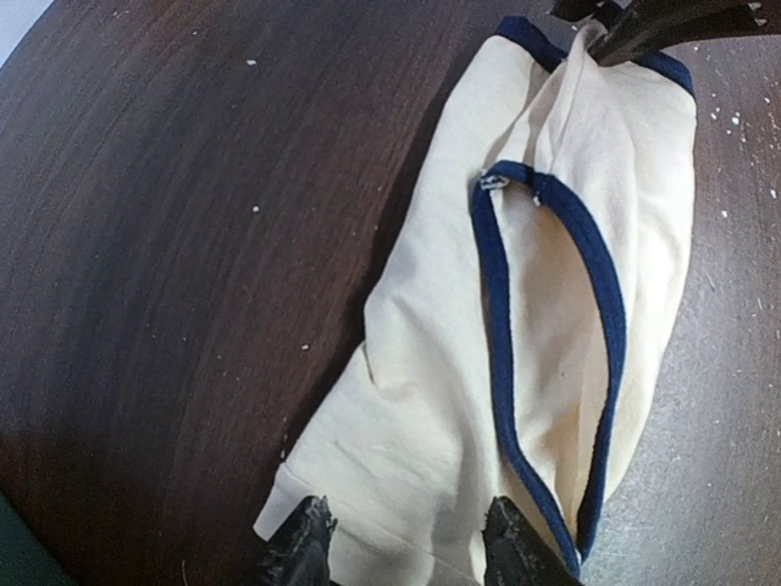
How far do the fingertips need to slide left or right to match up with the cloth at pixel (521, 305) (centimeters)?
Maybe 3.3 centimeters right.

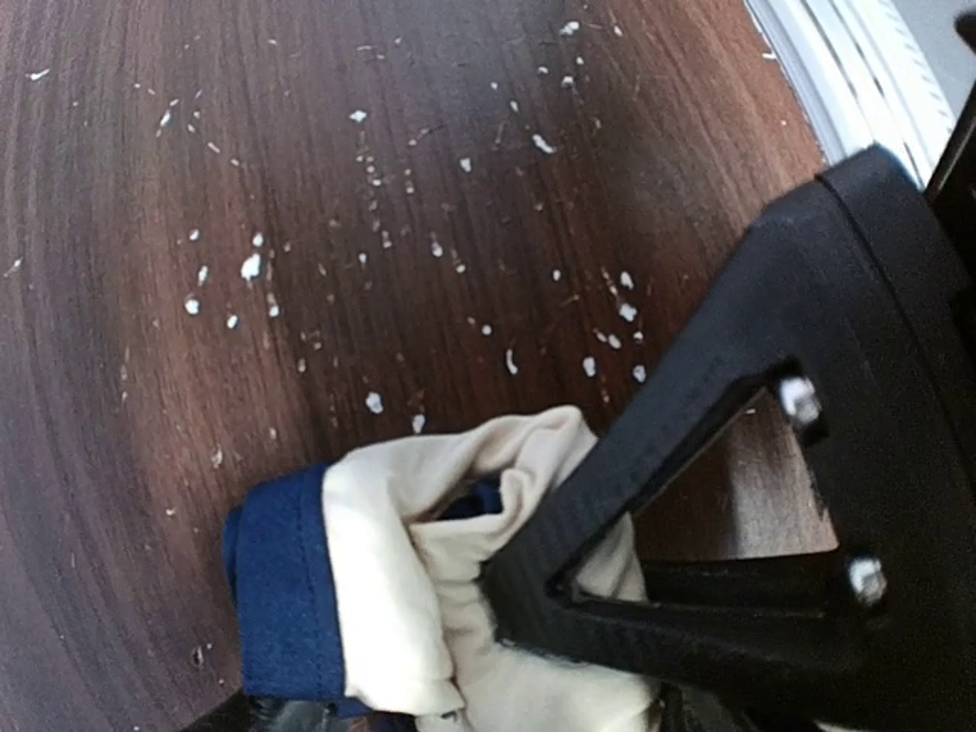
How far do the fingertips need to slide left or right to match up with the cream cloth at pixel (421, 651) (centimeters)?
Maybe 1.4 centimeters left.

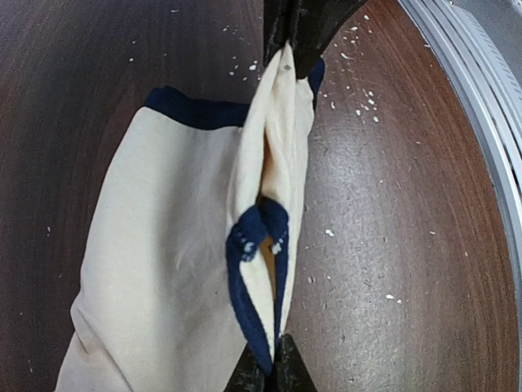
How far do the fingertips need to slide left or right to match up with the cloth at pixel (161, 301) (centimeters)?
Maybe 5.0 centimeters left.

